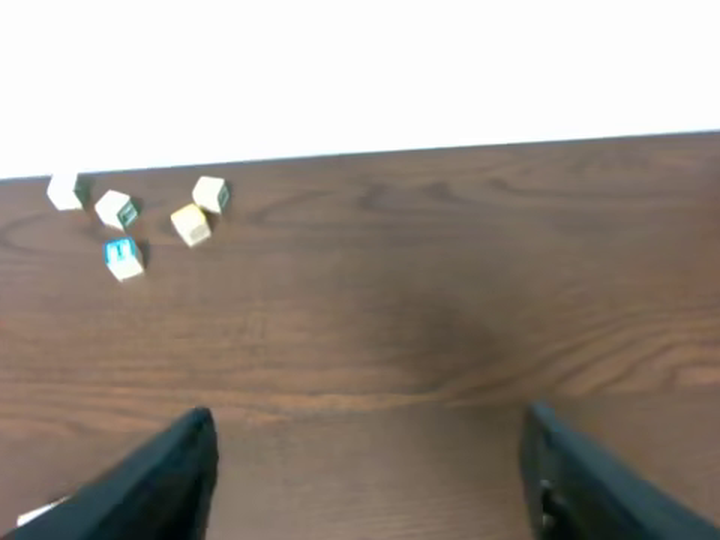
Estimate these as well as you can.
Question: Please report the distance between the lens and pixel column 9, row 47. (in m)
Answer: 0.495 metres.

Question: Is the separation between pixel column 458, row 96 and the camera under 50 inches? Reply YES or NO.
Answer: YES.

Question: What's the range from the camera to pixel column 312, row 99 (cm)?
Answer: 57.0 centimetres.

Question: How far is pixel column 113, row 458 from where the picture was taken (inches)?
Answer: 16.9 inches.

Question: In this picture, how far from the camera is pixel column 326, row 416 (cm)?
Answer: 44.7 centimetres.

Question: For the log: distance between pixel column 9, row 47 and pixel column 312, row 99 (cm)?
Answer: 31.6 centimetres.

